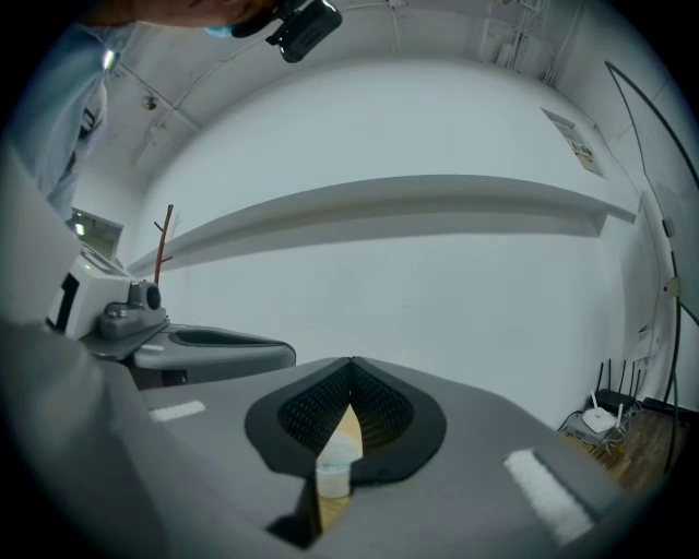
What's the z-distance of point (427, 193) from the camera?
0.573 meters

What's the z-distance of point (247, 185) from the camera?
0.646 meters

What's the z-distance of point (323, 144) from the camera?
0.587 meters

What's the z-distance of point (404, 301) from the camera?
0.575 meters

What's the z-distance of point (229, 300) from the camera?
0.756 meters

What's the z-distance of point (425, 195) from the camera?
0.587 meters

